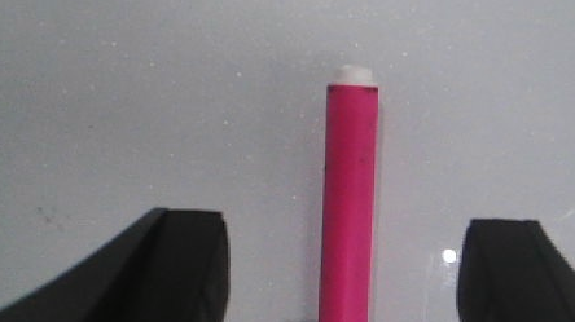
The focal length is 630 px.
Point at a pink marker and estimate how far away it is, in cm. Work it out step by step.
Pixel: (354, 92)
Opposite edges: (322, 259), (371, 261)
Size in the image = √((371 − 322)² + (261 − 259)²) = 49 px
Physical size ≈ 1.4 cm
Depth = focal length × physical size ÷ size in the image = 630 × 1.4 ÷ 49 = 18.0 cm
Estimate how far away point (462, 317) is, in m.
0.11
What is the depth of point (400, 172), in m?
0.20
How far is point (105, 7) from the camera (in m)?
0.20
